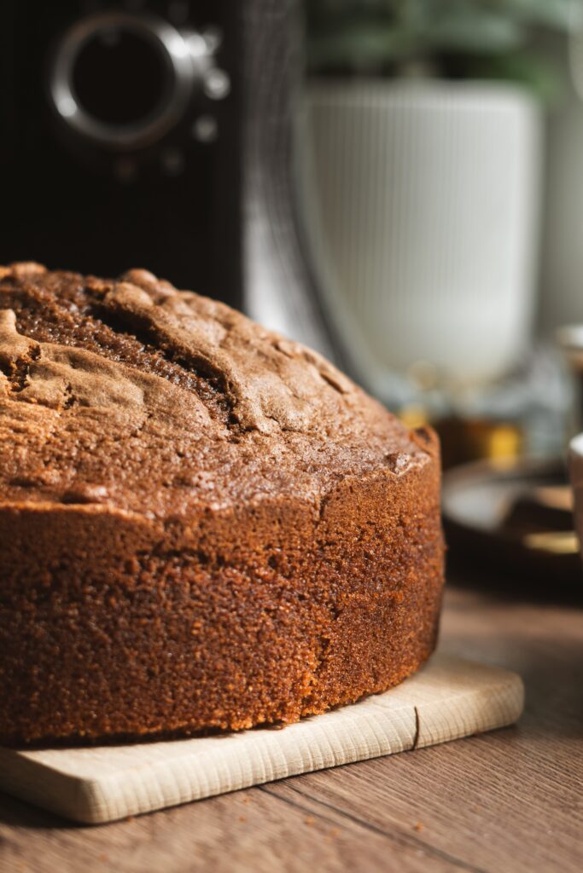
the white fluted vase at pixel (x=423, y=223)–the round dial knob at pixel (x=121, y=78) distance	29.5 cm
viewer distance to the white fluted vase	99.1 cm
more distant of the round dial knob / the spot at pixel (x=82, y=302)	the round dial knob
